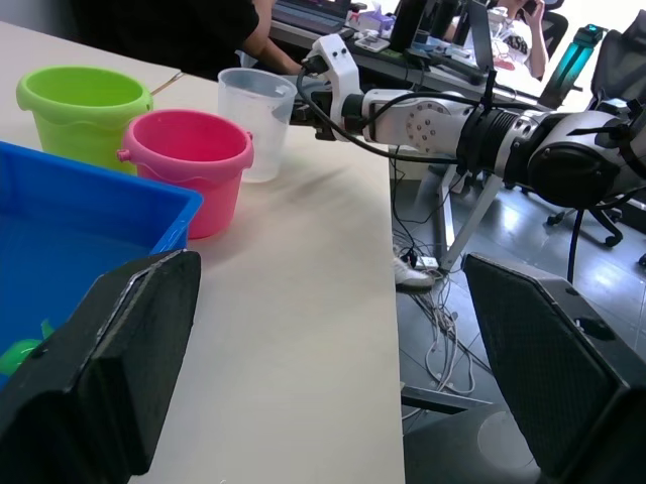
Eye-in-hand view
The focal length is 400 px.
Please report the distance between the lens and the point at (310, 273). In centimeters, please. approx. 35.9 centimeters
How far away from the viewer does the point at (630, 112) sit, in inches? approx. 11.5 inches
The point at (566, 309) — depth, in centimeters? approx. 6.8 centimeters
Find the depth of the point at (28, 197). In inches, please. approx. 11.9 inches
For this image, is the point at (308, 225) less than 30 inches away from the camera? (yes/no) yes
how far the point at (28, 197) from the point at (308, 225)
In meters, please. approx. 0.240 meters
